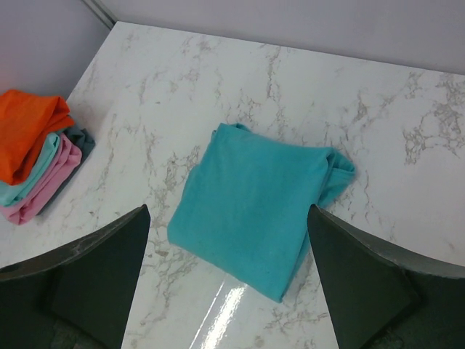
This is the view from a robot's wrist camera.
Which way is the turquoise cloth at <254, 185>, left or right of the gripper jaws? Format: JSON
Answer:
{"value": "right"}
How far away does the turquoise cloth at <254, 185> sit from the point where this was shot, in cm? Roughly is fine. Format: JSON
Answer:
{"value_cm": 39}
